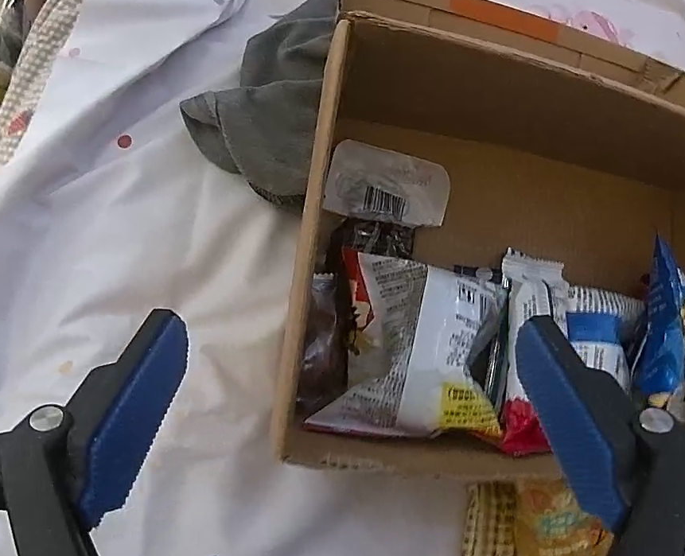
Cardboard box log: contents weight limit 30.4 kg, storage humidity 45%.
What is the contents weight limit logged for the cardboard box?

The logged contents weight limit is 30.4 kg.

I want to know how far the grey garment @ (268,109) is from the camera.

30.5 centimeters

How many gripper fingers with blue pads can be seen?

Two gripper fingers with blue pads can be seen.

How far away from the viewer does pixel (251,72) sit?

33.5 centimeters

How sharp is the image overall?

Slightly soft, with fine print hard to read

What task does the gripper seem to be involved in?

It seems to be putting packaged items into an open box or taking them out.

